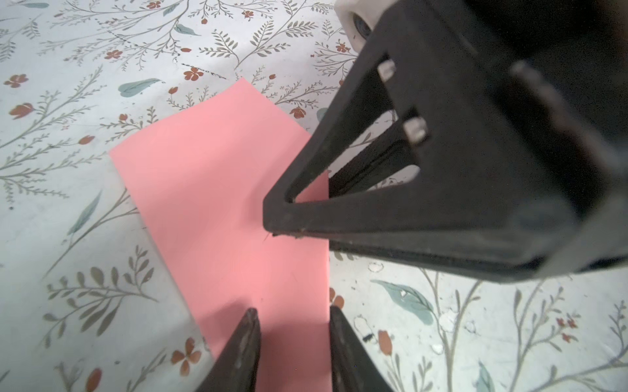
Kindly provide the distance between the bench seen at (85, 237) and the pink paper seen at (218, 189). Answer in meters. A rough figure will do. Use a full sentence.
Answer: The straight-line distance between the bench seen at (85, 237) and the pink paper seen at (218, 189) is 0.08 meters.
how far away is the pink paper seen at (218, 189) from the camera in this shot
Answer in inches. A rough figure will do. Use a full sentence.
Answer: The camera sees the pink paper seen at (218, 189) at a depth of 5 inches.
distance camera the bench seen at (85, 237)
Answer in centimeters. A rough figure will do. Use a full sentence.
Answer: The camera sees the bench seen at (85, 237) at a depth of 12 centimeters.
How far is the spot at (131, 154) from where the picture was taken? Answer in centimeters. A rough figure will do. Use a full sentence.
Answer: Measured from the camera, the spot at (131, 154) is 15 centimeters away.
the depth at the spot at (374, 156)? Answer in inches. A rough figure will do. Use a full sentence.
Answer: From the viewpoint of this photo, the spot at (374, 156) is 4 inches away.
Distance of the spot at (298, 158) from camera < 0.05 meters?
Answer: no
